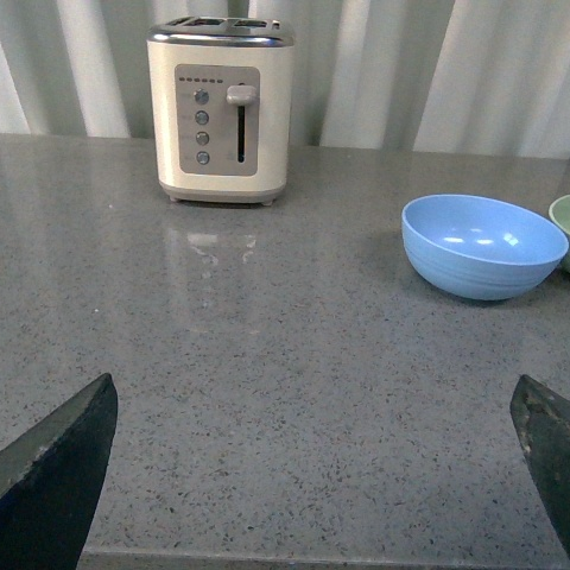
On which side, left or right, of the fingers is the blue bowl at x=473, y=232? right
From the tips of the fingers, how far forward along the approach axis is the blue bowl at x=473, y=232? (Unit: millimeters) 346 millimeters
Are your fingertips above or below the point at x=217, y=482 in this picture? above
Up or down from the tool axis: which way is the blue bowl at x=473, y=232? down
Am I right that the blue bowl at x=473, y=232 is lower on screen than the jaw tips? no
